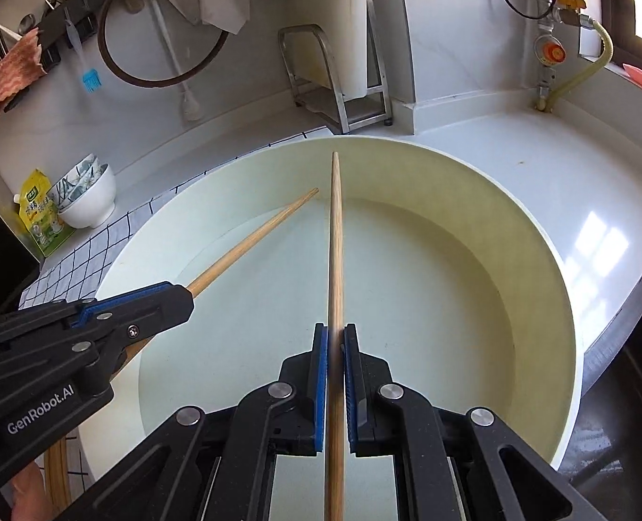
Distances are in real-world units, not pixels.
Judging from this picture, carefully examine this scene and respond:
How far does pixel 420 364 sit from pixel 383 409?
8.5 centimetres

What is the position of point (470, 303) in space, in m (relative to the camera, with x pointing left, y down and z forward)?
(-0.094, 0.027, 0.163)

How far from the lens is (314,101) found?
1.496 feet

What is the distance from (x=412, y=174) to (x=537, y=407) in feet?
0.567

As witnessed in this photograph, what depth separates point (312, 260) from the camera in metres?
0.214

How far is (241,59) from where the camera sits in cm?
42.9

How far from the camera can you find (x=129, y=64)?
346 millimetres

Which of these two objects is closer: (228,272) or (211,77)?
(228,272)

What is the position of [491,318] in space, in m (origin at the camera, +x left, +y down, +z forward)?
(-0.104, 0.035, 0.153)

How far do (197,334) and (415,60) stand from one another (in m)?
0.387

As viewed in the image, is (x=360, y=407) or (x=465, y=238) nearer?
(x=360, y=407)

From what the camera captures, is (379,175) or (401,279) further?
(379,175)

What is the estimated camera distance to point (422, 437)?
0.190ft

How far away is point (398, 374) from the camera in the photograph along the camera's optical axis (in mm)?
148

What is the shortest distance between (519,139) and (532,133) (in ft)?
0.157

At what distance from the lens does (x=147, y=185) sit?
46.6cm

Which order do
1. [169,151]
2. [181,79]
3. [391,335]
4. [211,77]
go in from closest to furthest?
[391,335] < [181,79] < [211,77] < [169,151]

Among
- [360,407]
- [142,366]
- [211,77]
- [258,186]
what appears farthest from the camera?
[211,77]

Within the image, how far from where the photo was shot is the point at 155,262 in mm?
217

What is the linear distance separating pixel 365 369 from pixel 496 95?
1.576 feet

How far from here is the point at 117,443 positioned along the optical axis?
0.118 metres

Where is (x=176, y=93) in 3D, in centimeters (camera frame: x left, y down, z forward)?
(27.3, -31.3, 42.9)

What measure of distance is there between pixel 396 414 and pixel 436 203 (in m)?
0.167
